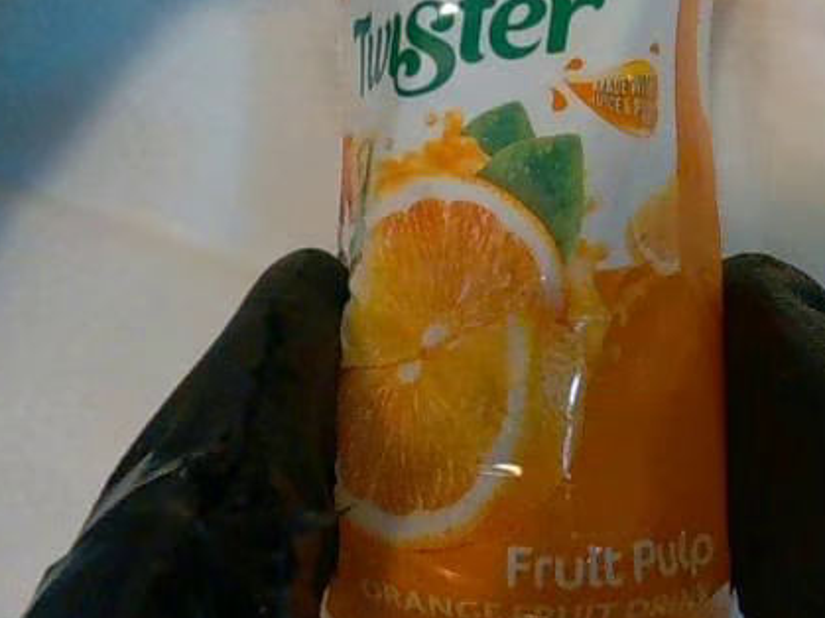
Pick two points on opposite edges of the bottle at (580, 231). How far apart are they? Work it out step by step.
Actual size ≈ 4.1 cm
Edges: (341, 229), (717, 233)
Apparent size = sqrt((717 - 341)^2 + (233 - 229)^2) = 376 px
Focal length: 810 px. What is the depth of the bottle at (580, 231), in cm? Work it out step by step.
Distance from the camera = focal length * actual size / apparent size = 810 * 4.1 / 376 = 8.8 cm
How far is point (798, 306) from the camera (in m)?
0.08
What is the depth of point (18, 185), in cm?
15.1
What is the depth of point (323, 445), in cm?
7.9
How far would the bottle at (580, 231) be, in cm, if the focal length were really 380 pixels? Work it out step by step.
Distance from the camera = focal length * actual size / apparent size = 380 * 4.1 / 376 = 4.1 cm
